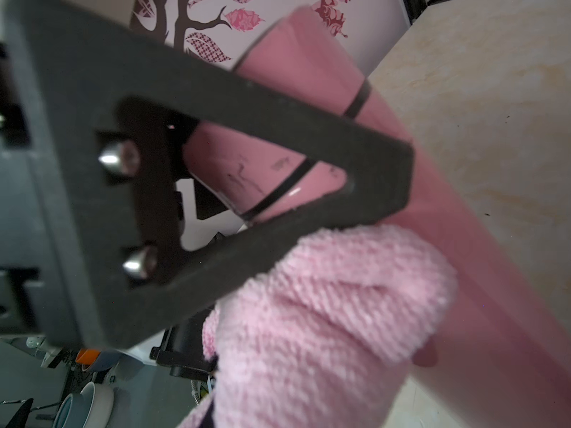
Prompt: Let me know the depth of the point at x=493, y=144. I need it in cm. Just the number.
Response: 33.3

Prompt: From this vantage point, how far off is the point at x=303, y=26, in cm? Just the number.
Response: 6.5

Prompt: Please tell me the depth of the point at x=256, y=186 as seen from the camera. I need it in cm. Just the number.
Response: 6.4

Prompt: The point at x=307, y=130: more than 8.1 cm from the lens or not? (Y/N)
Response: N

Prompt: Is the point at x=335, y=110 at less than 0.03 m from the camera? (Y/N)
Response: N

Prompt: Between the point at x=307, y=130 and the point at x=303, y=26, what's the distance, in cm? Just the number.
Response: 3.1

